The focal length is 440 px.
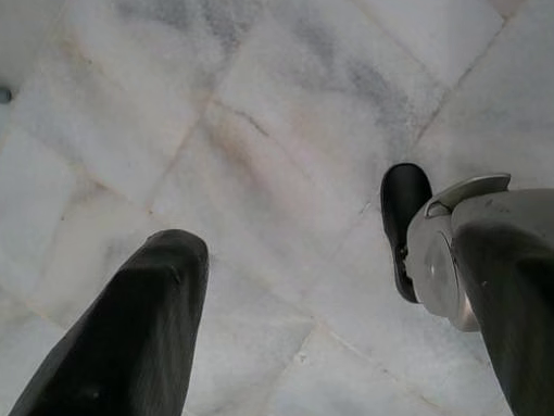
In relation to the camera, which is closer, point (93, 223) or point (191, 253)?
point (191, 253)

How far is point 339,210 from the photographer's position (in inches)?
24.69

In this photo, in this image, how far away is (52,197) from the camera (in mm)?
716

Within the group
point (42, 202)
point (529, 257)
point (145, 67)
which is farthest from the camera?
point (42, 202)

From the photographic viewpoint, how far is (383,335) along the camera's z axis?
633 millimetres

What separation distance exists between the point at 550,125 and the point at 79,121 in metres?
0.673

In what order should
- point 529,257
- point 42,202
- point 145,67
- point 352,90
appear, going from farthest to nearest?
1. point 42,202
2. point 145,67
3. point 352,90
4. point 529,257

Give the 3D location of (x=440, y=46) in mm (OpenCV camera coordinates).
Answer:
(218, -216, 578)

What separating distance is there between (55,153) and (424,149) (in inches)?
21.80

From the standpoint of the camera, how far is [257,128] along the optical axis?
0.637 m

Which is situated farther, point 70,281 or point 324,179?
point 70,281

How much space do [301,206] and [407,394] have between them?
317mm

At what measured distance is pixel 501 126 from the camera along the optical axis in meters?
0.574

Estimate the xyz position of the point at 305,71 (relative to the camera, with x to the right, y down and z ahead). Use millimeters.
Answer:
(40, -190, 615)

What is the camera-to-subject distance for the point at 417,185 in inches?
22.94

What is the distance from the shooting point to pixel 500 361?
82 mm

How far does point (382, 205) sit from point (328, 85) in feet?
0.602

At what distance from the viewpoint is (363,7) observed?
59.1 centimetres

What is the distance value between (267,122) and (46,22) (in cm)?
37.0

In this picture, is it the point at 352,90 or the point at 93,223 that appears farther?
the point at 93,223

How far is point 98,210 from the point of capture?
70.2 cm

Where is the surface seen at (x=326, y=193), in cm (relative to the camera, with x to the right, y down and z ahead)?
(7.1, -2.0, 62.8)

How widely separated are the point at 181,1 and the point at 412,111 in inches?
14.17
